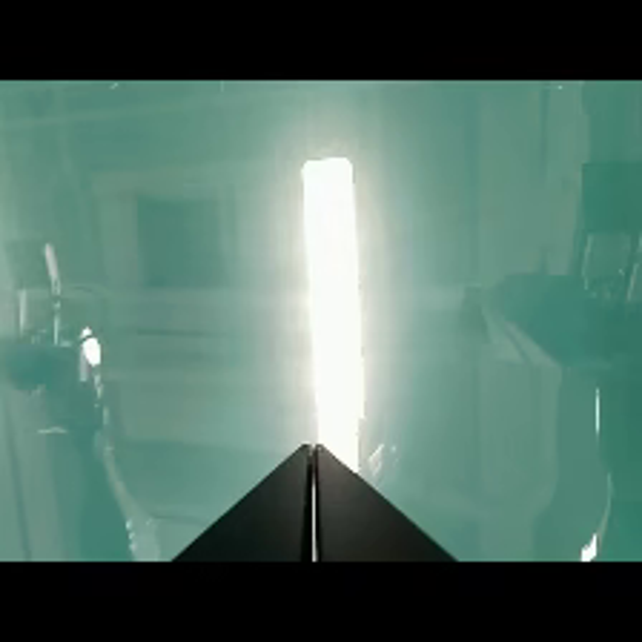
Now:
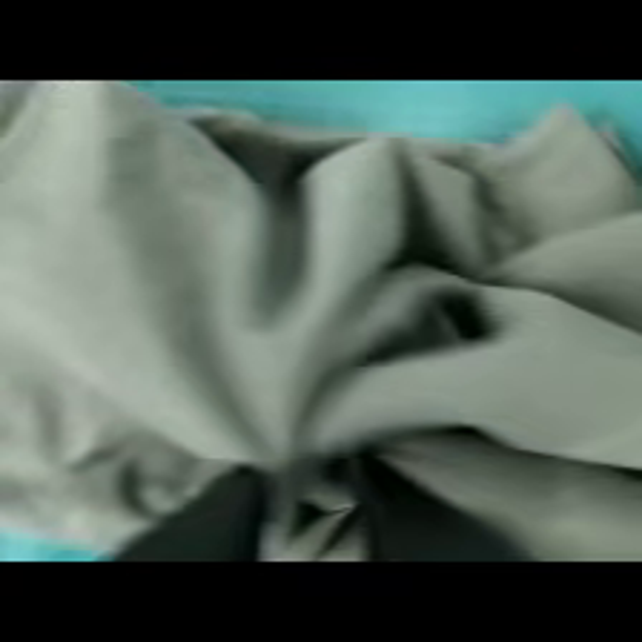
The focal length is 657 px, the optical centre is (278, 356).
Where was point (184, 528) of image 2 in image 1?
on the gripper
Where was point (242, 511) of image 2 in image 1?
on the gripper
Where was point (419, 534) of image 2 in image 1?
on the gripper
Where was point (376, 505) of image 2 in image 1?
on the gripper
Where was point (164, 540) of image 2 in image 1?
on the gripper
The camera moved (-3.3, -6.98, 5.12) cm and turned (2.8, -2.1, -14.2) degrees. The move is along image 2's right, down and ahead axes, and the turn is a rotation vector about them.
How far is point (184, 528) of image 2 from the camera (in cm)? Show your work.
In image 1: it moves with the camera, so can't triangulate
Depth: about 11.7 cm
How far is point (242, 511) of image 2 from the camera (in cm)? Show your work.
In image 1: it moves with the camera, so can't triangulate
Depth: about 12.9 cm
